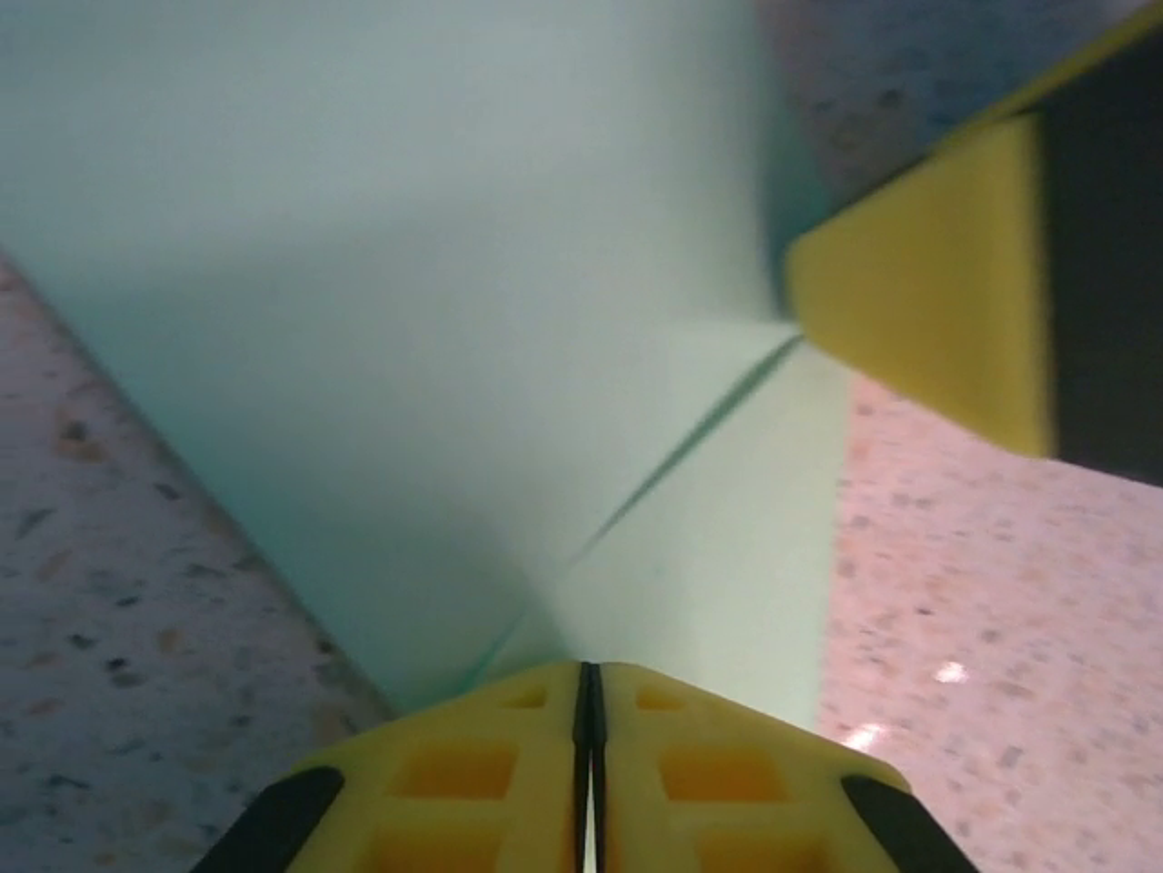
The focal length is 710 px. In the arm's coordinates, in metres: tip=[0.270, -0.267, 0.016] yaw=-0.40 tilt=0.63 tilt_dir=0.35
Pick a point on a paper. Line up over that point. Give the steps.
Paper: pixel (457, 275)
Where the gripper would land: (570, 678)
Offset right in the picture ~ -0.015 m
Offset up in the picture ~ 0.054 m
Picture right, in the arm's axes = (cos(yaw), sin(yaw)) = (cos(-0.40), sin(-0.40)) = (0.921, -0.389)
Picture up, in the arm's axes = (-sin(yaw), cos(yaw)) = (0.389, 0.921)
Move = offset right * picture right + offset up * picture up = -0.015 * (0.921, -0.389) + 0.054 * (0.389, 0.921) = (0.007, 0.056) m
New position = tip + move = (0.270, -0.267) + (0.007, 0.056) = (0.277, -0.211) m
Length of the move = sqrt(0.007**2 + 0.056**2) = 0.056 m
Lined up before moving (within 0.02 m)? 0.056 >= 0.02, so no
